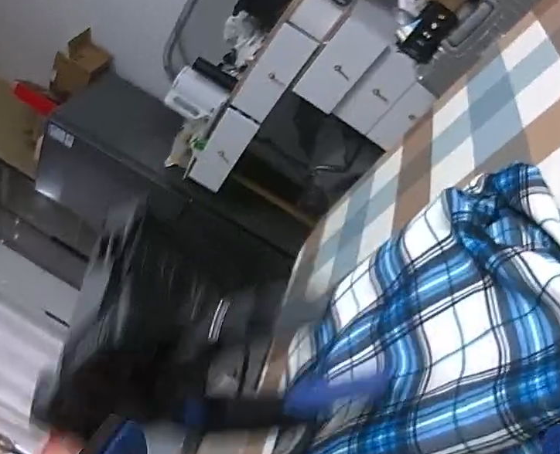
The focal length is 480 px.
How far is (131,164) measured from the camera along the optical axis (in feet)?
5.882

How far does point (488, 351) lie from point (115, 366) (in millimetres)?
168

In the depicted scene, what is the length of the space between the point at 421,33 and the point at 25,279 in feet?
8.058

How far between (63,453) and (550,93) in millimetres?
406

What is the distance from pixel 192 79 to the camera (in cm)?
151.8

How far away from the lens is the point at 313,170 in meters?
1.697

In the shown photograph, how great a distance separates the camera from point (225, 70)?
1.665 metres

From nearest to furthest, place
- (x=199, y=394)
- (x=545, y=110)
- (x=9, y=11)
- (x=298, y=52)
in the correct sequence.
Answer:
(x=199, y=394) → (x=545, y=110) → (x=298, y=52) → (x=9, y=11)

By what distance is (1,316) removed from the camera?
2.595 meters

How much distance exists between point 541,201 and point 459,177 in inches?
6.75

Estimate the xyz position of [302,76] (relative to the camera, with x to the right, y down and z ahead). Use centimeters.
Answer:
(5.7, -45.3, 138.9)

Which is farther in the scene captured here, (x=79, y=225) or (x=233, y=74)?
(x=79, y=225)

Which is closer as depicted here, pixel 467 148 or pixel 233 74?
pixel 467 148

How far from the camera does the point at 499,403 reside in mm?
179

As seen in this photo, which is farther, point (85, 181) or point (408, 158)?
point (85, 181)

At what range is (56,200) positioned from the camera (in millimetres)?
2020

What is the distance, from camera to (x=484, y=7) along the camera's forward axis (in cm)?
91.5

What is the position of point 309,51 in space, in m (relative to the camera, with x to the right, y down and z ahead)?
(0.075, -0.514, 1.335)

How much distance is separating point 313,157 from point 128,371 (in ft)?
5.006

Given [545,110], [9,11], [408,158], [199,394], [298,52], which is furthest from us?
[9,11]

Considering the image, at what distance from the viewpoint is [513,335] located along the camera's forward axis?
0.196 m

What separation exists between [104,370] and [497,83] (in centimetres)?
43.1

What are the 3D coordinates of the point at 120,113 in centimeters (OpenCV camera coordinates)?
(-66.8, -48.0, 188.4)
